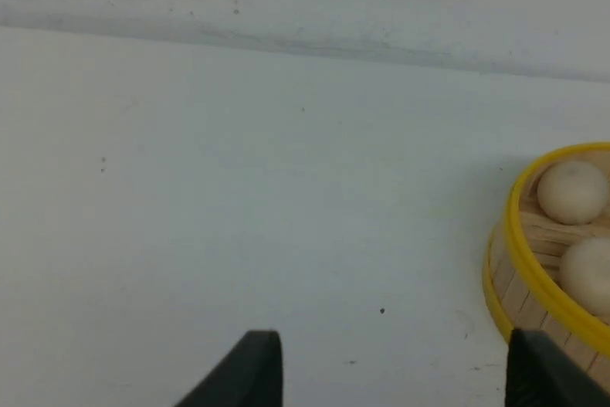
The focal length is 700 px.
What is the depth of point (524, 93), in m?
0.739
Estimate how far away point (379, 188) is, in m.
0.578
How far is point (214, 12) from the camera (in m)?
0.709
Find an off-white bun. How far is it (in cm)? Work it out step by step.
Pixel: (574, 188)
Endpoints: (537, 193), (609, 193)
Apparent size = 609 − 537 = 72 px
True size ≈ 5.3 cm
Depth = focal length × true size / apparent size = 700 × 5.3 / 72 = 51.5 cm
